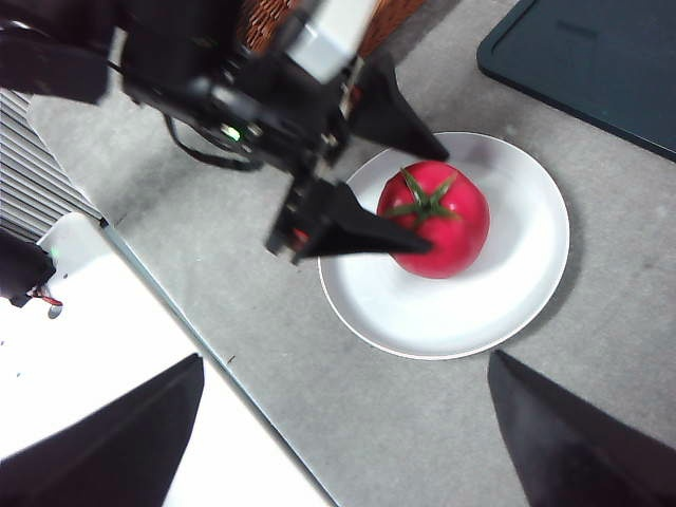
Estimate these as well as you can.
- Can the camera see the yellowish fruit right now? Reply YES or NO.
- NO
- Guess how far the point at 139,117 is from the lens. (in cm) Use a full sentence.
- The photo places the point at 139,117 at a depth of 57.2 centimetres.
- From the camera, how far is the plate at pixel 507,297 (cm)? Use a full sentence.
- The distance between the camera and the plate at pixel 507,297 comes out to 33.4 centimetres.
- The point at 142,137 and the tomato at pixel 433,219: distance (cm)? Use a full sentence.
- The distance of the point at 142,137 from the tomato at pixel 433,219 is about 40.5 centimetres.
